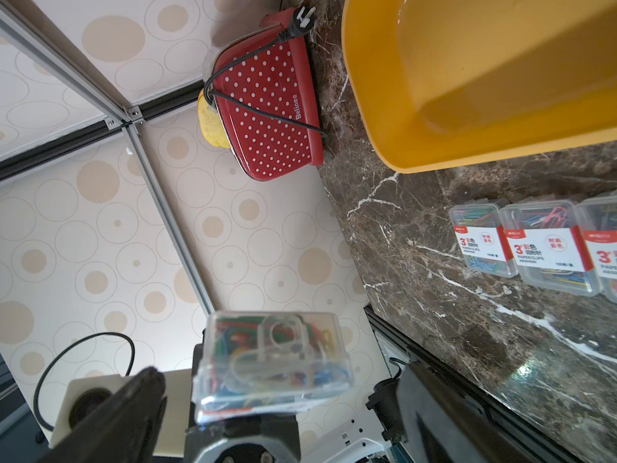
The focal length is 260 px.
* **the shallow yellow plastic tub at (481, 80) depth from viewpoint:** 0.217m.
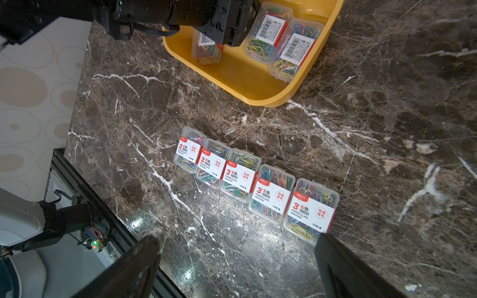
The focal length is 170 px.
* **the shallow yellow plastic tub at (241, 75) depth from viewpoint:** 0.276m.
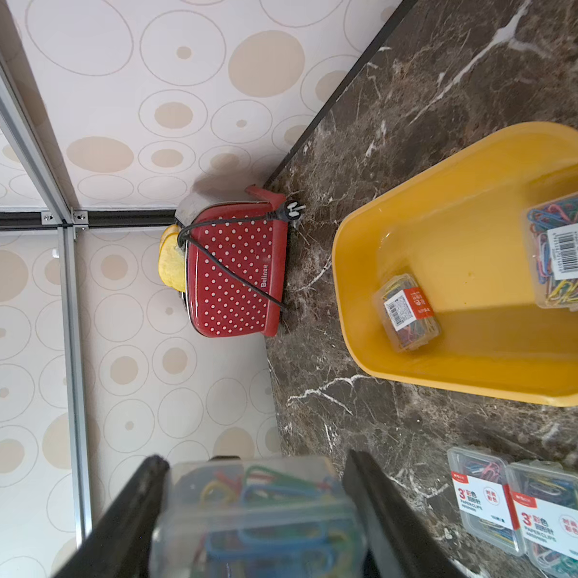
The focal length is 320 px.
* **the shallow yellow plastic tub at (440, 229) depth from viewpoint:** 0.320m.
